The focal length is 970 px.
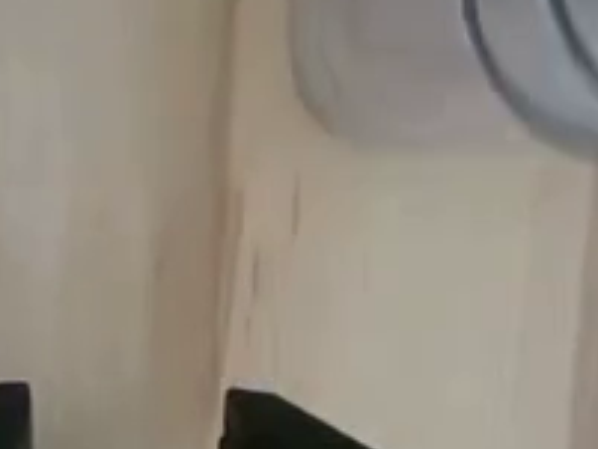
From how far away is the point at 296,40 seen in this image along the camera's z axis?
281 mm

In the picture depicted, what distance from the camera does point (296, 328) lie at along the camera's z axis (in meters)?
0.28

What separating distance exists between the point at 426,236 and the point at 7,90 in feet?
0.42

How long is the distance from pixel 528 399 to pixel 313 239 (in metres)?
0.08

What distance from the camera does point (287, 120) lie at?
0.917ft

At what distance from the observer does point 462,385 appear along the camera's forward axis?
30.1 cm

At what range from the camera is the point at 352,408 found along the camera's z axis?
0.29 metres

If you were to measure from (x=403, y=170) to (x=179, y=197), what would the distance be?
66 millimetres

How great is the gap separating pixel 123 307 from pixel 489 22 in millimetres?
136

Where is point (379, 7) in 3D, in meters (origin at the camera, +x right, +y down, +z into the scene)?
(0.021, -0.062, 0.290)

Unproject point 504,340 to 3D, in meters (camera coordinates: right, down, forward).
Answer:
(0.057, 0.034, 0.306)

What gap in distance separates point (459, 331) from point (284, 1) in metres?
0.11

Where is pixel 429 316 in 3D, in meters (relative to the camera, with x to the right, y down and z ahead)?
(0.036, 0.027, 0.297)

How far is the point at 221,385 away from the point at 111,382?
3.1 cm

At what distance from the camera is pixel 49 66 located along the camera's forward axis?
253 mm

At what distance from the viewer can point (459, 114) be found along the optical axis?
0.30m

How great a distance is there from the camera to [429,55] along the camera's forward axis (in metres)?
0.30

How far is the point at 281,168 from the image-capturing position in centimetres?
27.9
